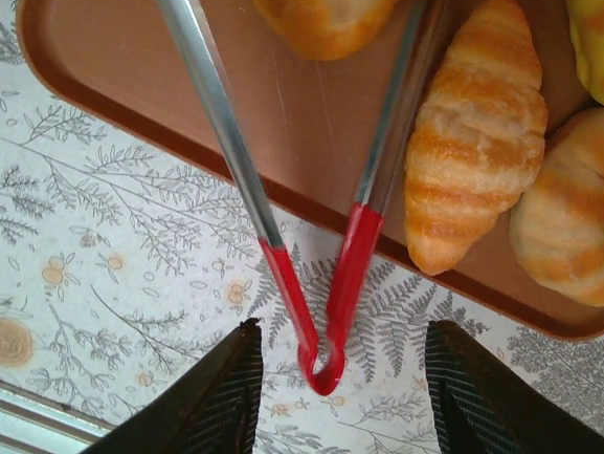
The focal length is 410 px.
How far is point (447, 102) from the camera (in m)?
0.19
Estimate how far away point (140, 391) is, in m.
0.28
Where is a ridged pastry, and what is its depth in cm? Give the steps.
Location: (475, 149)
Edges: (434, 274), (522, 11)
Apparent span = sqrt((522 - 434)^2 + (274 - 11)^2) = 277 px
Physical span: about 13.5 cm
Distance = focal length * physical span / apparent span = 410 * 13.5 / 277 = 20.0 cm
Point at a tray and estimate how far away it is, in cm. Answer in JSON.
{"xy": [96, 42], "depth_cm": 21.2}
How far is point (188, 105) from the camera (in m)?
0.22
